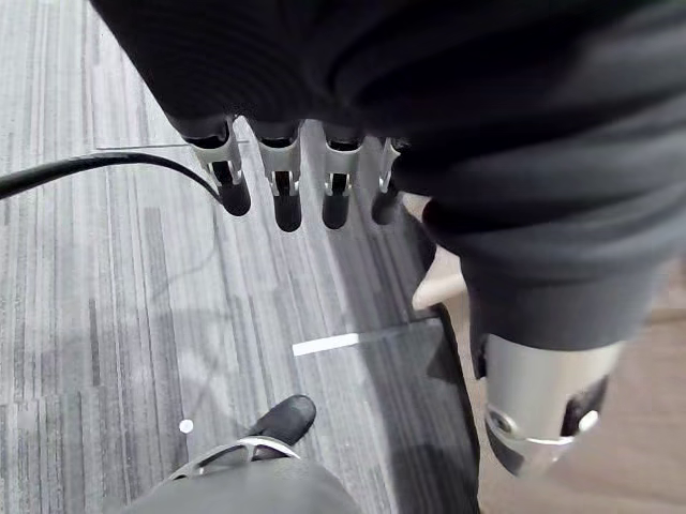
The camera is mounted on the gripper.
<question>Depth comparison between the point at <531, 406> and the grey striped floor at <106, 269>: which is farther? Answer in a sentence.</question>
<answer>Measured from the camera, the farther of the point at <531, 406> and the grey striped floor at <106, 269> is the grey striped floor at <106, 269>.</answer>
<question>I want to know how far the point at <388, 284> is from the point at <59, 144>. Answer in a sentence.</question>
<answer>The vector from the point at <388, 284> to the point at <59, 144> has a length of 74.2cm.</answer>
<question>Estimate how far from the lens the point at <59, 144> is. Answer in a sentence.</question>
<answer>Measured from the camera, the point at <59, 144> is 66.4cm away.</answer>
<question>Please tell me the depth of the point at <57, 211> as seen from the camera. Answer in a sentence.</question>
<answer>From the lens, the point at <57, 211> is about 61.9cm away.</answer>
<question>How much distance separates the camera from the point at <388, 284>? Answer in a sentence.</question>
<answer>The point at <388, 284> sits 70.7cm from the camera.</answer>
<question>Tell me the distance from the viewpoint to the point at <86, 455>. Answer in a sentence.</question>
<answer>The point at <86, 455> appears at a camera distance of 50.9cm.</answer>
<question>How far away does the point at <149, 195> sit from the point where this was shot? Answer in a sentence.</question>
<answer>From the lens, the point at <149, 195> is about 66.6cm away.</answer>
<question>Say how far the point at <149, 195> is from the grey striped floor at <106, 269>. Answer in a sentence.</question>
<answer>In the real scene, the point at <149, 195> and the grey striped floor at <106, 269> are separated by 16.9cm, point to point.</answer>
